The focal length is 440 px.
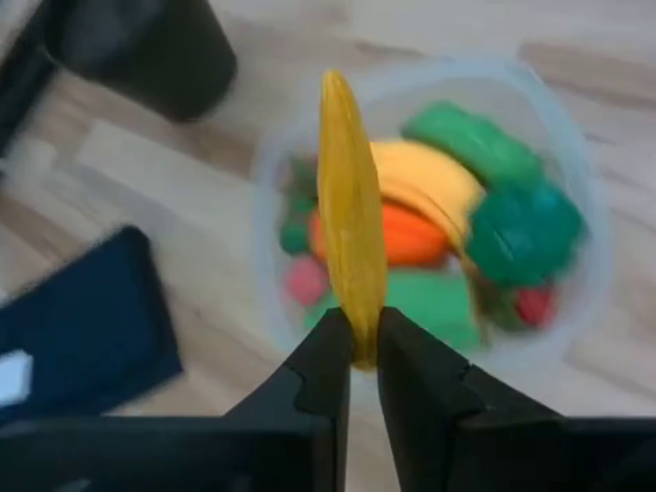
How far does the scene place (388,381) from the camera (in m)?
0.090

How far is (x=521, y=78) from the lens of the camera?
23.2 cm

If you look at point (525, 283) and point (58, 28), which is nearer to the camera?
point (525, 283)

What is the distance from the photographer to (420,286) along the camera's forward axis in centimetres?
20.9

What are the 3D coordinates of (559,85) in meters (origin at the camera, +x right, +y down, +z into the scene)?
(0.138, -0.096, 0.266)

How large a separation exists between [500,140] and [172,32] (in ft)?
0.701

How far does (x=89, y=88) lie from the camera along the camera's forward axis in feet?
1.423

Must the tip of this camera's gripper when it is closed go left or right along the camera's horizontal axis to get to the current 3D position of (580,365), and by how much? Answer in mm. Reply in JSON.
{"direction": "right", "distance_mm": 115}

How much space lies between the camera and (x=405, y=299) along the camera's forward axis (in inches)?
8.21

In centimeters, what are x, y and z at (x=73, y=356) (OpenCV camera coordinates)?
(-18.6, 8.0, 31.8)

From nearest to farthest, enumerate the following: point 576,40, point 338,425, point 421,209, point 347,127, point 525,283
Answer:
point 338,425, point 347,127, point 525,283, point 421,209, point 576,40

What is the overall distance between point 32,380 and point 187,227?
0.163 metres

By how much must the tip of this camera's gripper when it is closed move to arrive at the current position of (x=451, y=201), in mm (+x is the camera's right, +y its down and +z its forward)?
(53, -42, 116)

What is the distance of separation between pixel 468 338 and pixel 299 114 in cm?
20.8

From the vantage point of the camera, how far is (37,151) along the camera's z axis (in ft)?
1.418

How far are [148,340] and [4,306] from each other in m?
0.156

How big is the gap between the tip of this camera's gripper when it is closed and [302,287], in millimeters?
138

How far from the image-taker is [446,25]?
30.8 centimetres

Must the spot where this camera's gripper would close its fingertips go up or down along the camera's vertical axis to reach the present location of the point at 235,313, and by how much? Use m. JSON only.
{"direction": "down", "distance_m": 0.026}

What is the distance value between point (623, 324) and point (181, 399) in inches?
10.20

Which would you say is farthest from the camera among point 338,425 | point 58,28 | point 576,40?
point 58,28

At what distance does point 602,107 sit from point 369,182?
22.2 centimetres

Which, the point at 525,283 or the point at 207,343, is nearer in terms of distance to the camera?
the point at 525,283

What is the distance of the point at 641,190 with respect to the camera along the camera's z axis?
0.764 feet

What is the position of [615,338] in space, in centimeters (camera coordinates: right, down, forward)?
(14.0, 4.5, 21.6)

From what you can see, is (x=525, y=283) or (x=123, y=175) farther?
(x=123, y=175)

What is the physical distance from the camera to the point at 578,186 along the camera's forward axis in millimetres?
236
